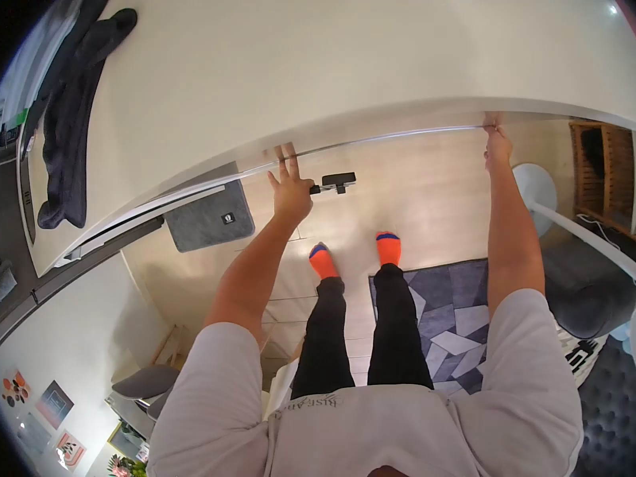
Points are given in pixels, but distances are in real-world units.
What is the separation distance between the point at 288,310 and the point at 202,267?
20.90 inches

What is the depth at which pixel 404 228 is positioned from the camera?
3.137 ft

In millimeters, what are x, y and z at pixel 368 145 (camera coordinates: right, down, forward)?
(189, -358, 872)

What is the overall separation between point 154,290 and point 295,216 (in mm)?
1399

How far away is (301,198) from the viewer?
0.483m

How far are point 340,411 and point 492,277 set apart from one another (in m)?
0.272

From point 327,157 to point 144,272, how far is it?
53.28 inches

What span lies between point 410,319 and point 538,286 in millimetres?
476

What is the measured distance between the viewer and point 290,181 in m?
0.493

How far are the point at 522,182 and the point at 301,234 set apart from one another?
977 millimetres

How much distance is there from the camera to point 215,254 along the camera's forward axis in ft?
3.966

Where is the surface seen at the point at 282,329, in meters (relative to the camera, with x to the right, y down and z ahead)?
(-0.195, 0.481, 1.233)

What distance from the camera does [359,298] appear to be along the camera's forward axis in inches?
42.21

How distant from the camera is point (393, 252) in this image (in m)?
0.992

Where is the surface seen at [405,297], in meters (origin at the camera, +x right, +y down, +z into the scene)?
(0.290, 0.198, 0.765)

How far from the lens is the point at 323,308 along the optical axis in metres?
0.858

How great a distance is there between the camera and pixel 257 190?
3.525 ft

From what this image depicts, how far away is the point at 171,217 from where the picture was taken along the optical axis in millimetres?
1162
